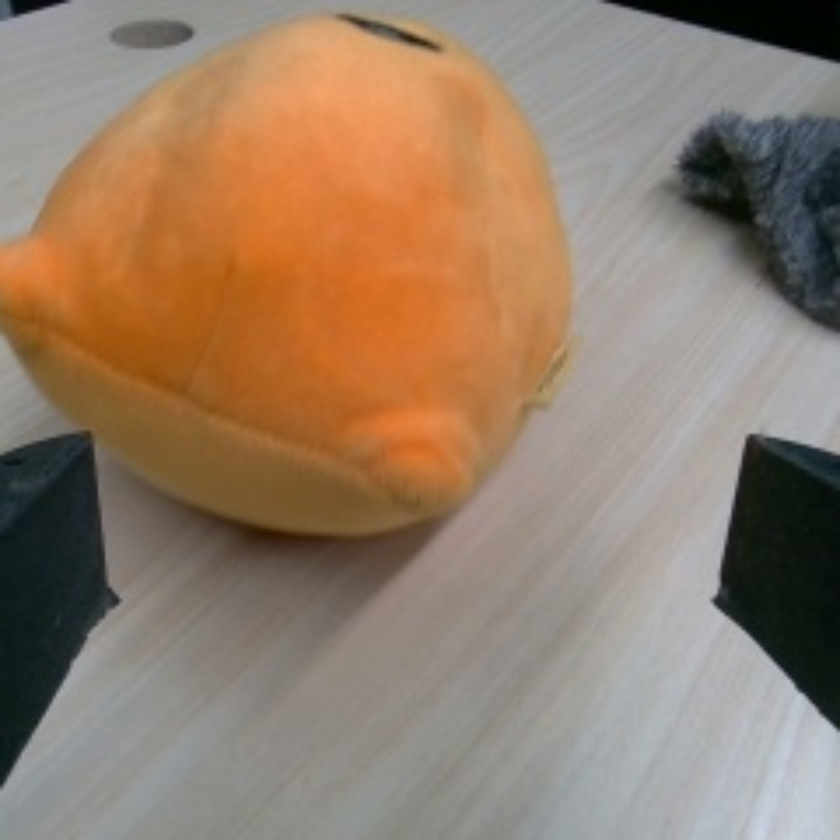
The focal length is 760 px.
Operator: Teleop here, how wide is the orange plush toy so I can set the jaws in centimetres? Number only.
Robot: 12.0
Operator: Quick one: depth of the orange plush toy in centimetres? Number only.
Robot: 13.5
